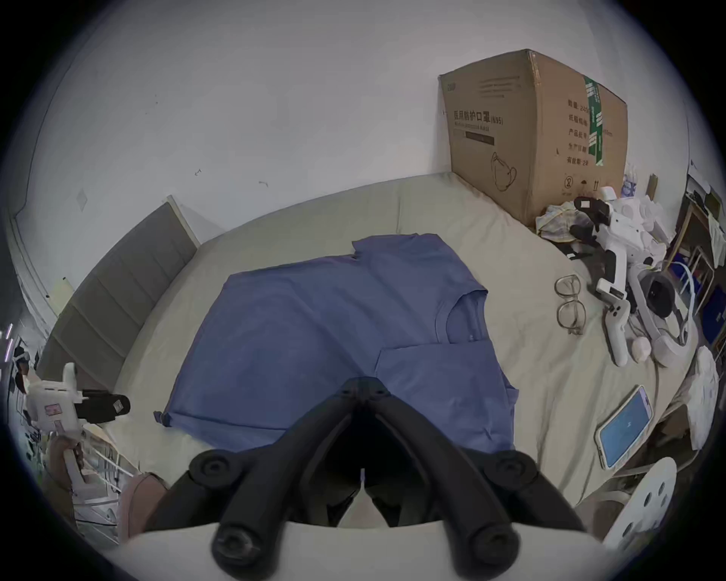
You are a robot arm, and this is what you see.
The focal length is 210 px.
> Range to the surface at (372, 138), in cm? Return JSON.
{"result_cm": 80.6}
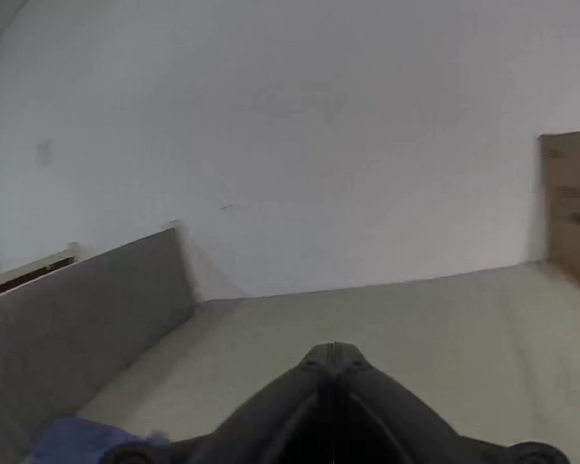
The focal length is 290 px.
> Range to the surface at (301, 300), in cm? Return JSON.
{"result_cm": 108.0}
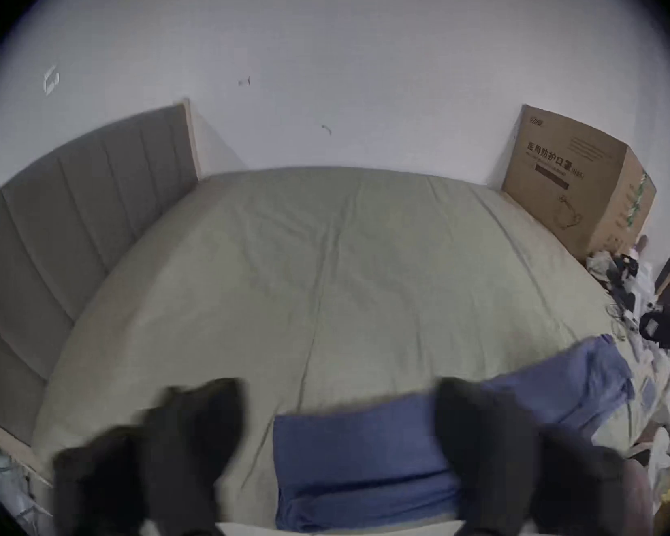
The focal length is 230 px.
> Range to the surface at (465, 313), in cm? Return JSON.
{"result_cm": 34.5}
